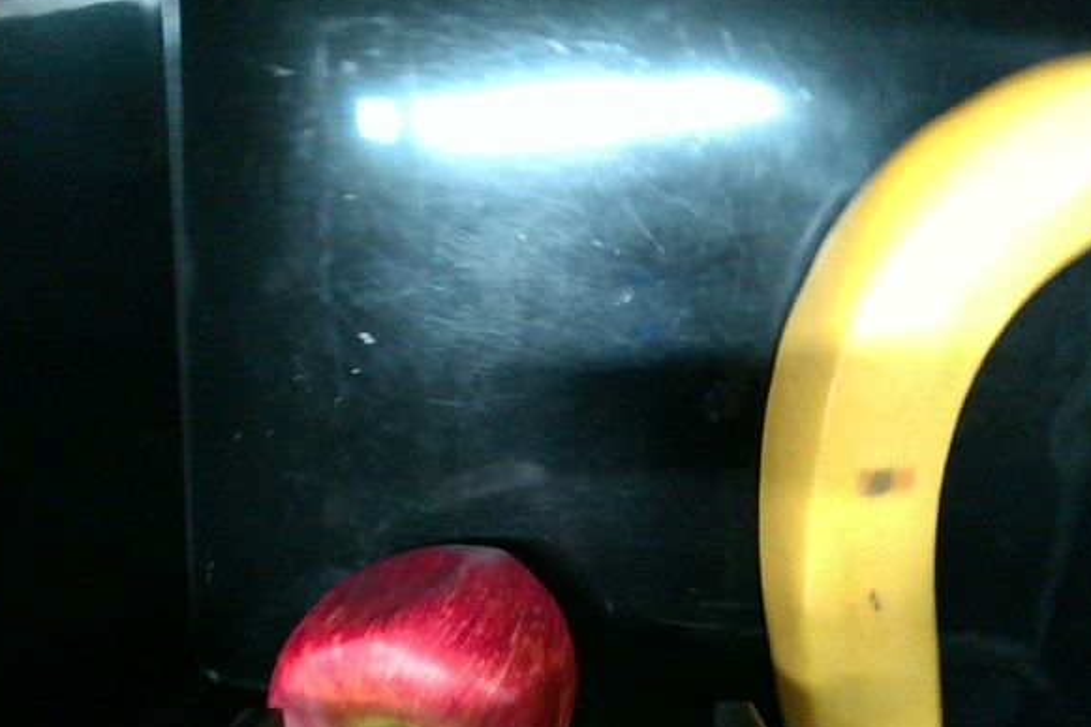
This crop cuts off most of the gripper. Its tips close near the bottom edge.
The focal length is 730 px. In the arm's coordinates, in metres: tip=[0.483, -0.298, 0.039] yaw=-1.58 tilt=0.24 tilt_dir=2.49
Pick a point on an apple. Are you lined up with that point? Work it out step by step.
Apple: pixel (421, 711)
Going straight down, the gripper lands at: (504, 721)
Error right in the image ~ -0.013 m
Error up in the image ~ 0.013 m
Image right, in the arm's axes = (cos(yaw), sin(yaw)) = (cos(-1.58), sin(-1.58)) = (-0.009, -1.000)
Image up, in the arm's axes = (-sin(yaw), cos(yaw)) = (1.000, -0.009)
Move = error right * image right + error up * image up = -0.013 * (-0.009, -1.000) + 0.013 * (1.000, -0.009) = (0.013, 0.013) m
Target = tip + move = (0.483, -0.298) + (0.013, 0.013) = (0.496, -0.285) m
Length of the move = sqrt(0.013**2 + 0.013**2) = 0.018 m
Lined up (within 0.02 m)? 0.018 < 0.02, so yes
